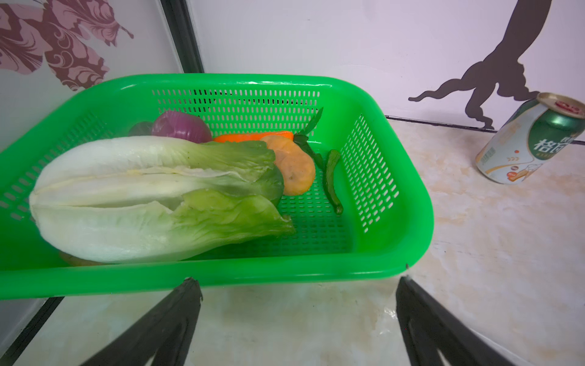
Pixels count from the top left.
distance from the food seen at 142,196 to the green basket seen at 253,82:
0.217 m
more distant of the food seen at 142,196 / the green basket seen at 253,82:
The green basket
which nearer point 352,121 vs point 385,307:
Point 385,307
distance camera to point 263,235:
0.167 m
point 68,62 z distance from camera:
0.234 m
